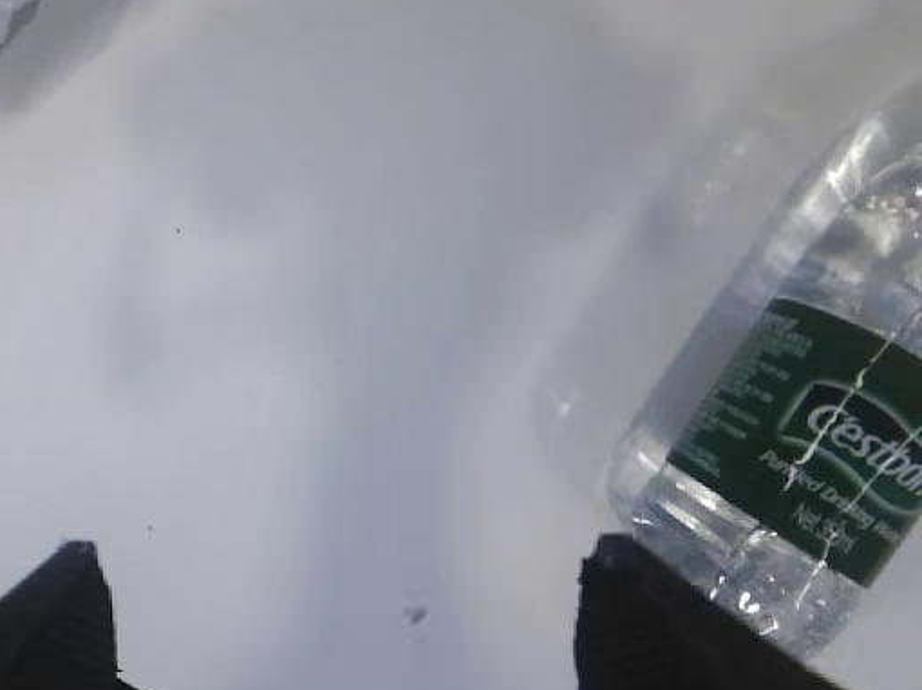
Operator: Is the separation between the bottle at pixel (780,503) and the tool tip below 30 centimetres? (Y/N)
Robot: Y.
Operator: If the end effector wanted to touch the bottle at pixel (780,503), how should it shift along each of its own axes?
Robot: Right 11.1 centimetres, down 4.7 centimetres, forward 8.6 centimetres.
